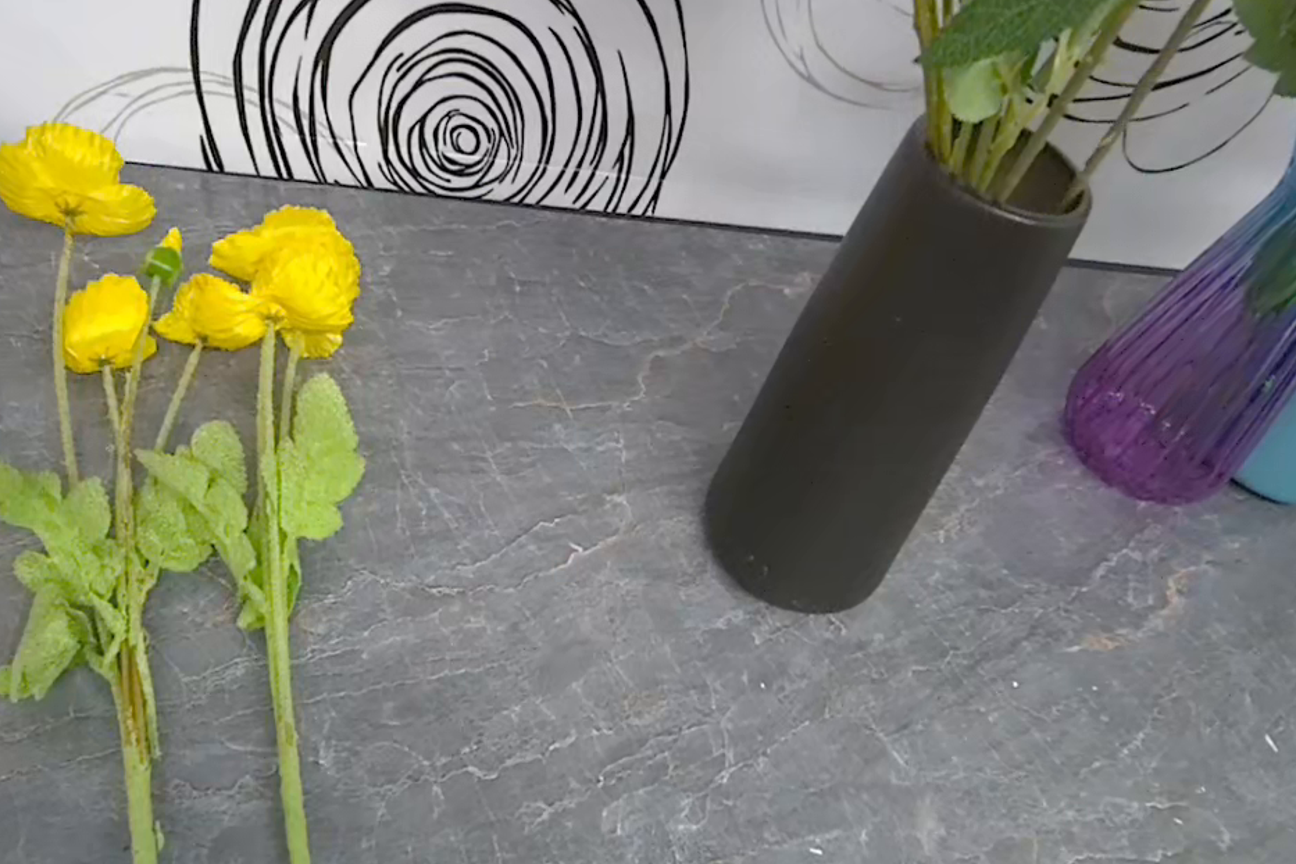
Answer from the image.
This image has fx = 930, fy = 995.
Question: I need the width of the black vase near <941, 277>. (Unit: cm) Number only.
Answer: 8.1

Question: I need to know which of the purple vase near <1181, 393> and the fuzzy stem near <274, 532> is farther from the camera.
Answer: purple vase

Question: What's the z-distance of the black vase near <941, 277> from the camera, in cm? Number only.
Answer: 33.4

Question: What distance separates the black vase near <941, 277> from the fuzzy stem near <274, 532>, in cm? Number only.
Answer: 27.7

